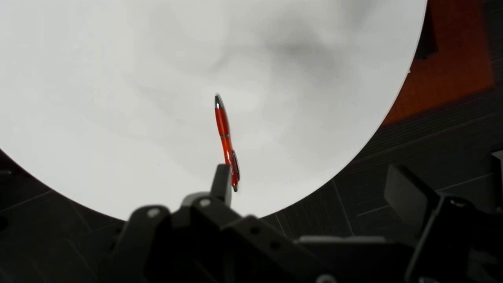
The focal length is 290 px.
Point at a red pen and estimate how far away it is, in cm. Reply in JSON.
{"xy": [221, 114], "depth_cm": 37.2}
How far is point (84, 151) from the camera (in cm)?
40.5
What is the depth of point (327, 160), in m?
0.397
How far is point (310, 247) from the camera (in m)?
0.091
